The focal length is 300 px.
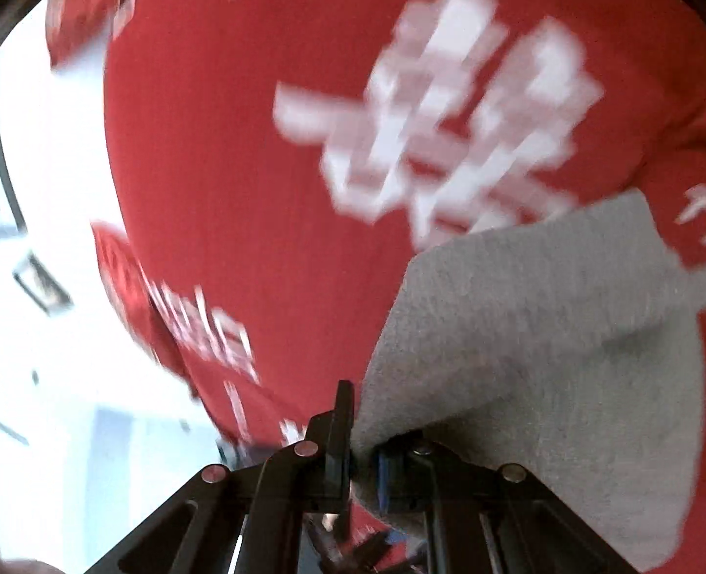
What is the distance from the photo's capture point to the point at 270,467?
0.226ft

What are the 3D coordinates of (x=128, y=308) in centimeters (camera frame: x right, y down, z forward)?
(-50.6, 3.5, 54.1)

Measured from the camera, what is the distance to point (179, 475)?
2147 millimetres

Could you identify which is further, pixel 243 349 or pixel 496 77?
pixel 243 349

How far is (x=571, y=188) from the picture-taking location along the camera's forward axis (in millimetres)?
165

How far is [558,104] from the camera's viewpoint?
0.444ft

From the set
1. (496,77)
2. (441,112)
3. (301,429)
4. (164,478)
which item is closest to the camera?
(496,77)

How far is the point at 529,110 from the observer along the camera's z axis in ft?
0.483

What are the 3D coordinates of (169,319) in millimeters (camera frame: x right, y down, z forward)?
(-372, 59, 528)

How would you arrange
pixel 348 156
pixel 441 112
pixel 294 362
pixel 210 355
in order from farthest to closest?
1. pixel 210 355
2. pixel 294 362
3. pixel 348 156
4. pixel 441 112

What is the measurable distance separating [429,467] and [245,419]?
0.884 m

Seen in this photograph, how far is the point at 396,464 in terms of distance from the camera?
76 millimetres

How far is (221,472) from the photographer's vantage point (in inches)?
2.57

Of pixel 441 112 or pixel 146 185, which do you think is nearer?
pixel 441 112

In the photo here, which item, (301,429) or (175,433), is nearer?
(301,429)

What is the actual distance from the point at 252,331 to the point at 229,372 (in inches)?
10.17

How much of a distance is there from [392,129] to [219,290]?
1.007 feet

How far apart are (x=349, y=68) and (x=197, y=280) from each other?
34.0 cm

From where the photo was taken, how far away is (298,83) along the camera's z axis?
195 millimetres

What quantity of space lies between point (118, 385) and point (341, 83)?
81.35 inches

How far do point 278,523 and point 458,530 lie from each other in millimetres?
39

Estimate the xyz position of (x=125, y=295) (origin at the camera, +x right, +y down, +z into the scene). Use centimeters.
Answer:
(-50.3, 0.6, 53.0)

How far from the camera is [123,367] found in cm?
127.5
